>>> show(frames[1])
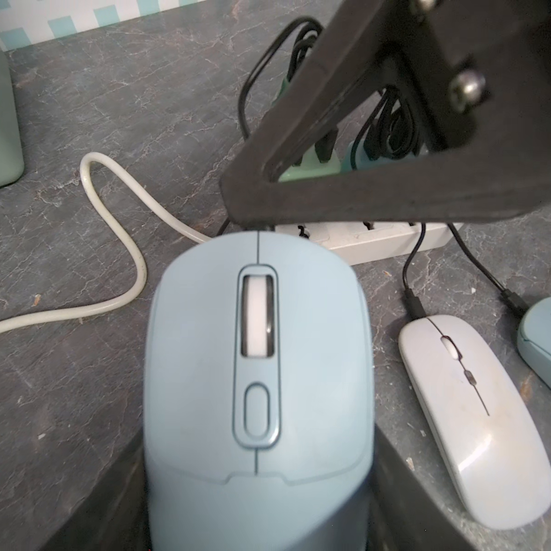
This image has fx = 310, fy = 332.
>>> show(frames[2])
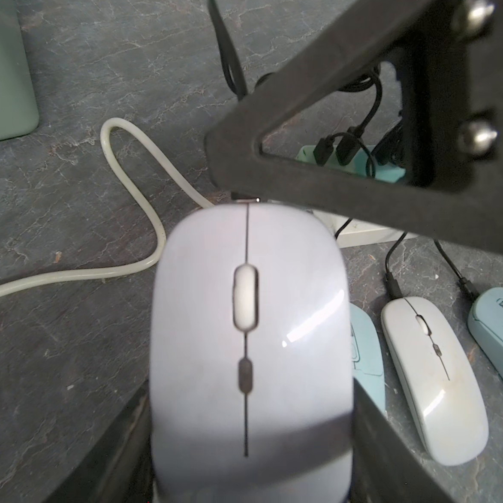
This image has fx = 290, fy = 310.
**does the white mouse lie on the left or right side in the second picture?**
right

